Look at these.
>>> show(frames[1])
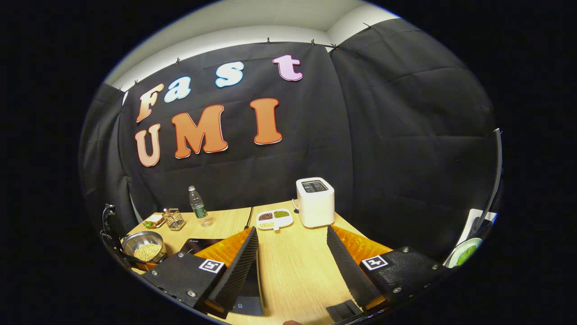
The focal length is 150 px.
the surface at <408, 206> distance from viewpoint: 54 cm.
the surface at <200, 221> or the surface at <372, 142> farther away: The surface at <372, 142>.
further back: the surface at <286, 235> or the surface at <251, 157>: The surface at <251, 157>.
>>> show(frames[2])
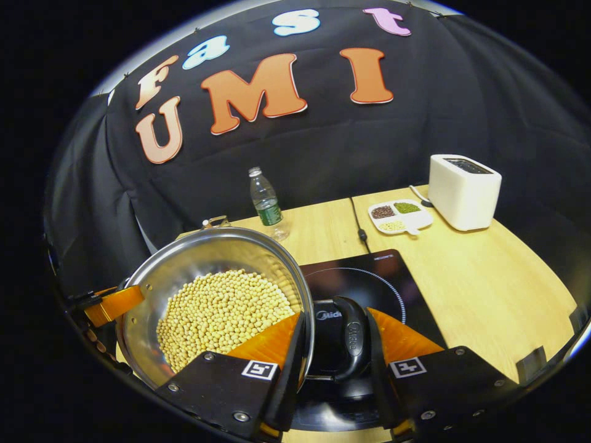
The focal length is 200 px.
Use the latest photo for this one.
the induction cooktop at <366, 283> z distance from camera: 28 cm.
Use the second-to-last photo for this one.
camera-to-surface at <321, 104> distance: 87 cm.
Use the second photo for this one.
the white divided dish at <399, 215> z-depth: 47 cm.
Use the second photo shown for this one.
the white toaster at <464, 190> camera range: 30 cm.
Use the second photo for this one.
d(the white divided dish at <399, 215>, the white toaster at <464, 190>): 20 cm.
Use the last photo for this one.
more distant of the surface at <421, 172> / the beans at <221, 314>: The surface at <421, 172>.
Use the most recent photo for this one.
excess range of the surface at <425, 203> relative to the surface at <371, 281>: 22 cm.
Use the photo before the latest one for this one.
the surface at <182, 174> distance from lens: 74 cm.
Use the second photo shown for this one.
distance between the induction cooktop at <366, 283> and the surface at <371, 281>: 1 cm.
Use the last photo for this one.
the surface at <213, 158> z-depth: 71 cm.
